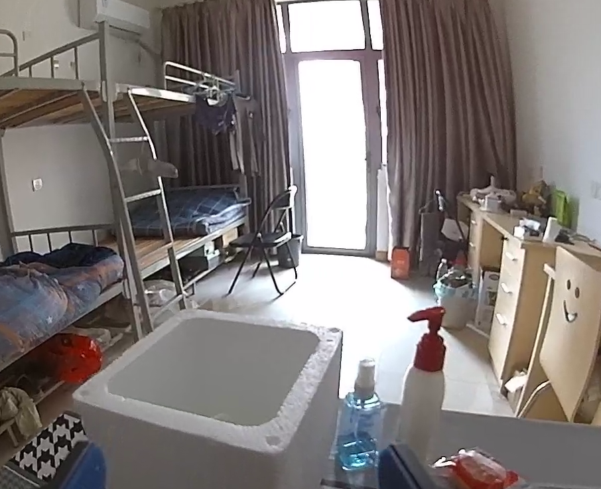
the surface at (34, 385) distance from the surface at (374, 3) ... 4127 mm
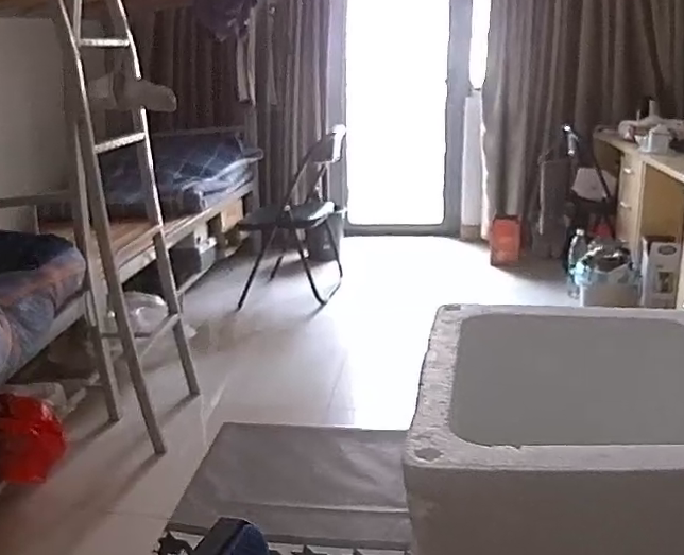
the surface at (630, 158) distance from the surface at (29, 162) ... 2938 mm
